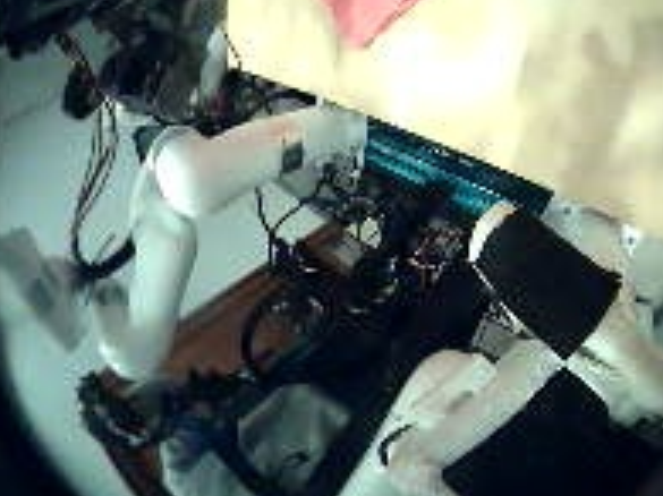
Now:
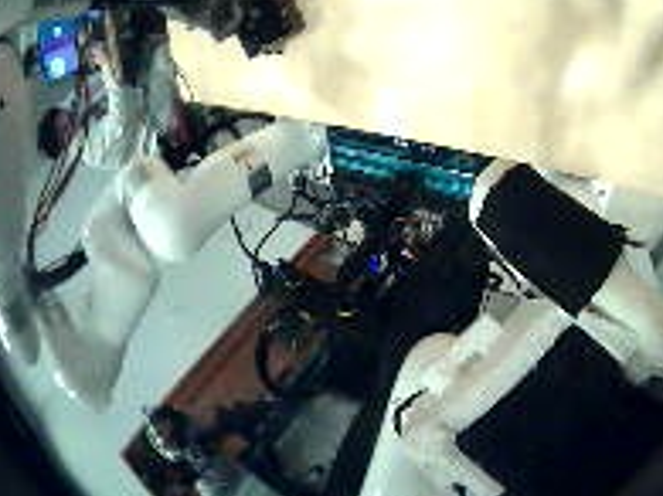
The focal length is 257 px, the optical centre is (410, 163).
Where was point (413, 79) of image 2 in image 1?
[466, 91]
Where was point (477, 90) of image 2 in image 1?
[527, 113]
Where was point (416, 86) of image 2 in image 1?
[468, 98]
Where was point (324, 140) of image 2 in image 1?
[363, 132]
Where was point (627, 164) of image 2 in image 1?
[656, 214]
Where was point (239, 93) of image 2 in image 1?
[288, 68]
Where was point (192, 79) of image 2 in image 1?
[241, 49]
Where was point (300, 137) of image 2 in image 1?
[340, 123]
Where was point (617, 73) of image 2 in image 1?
out of view
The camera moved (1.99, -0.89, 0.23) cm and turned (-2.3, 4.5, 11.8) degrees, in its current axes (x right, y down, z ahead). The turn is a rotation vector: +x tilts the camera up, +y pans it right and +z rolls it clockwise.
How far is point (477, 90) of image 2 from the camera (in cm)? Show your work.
Same point in image 1: (527, 113)
Lens distortion: too large to triangulate
Depth by eye ≈ 27.2 cm
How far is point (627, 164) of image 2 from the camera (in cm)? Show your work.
Same point in image 1: (656, 214)
Lens distortion: too large to triangulate
Depth by eye ≈ 23.6 cm
